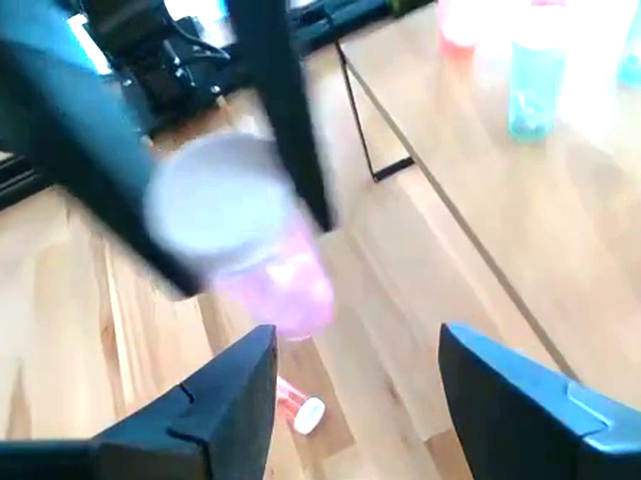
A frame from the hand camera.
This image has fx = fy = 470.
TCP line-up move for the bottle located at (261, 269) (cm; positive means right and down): -2.3, -1.9
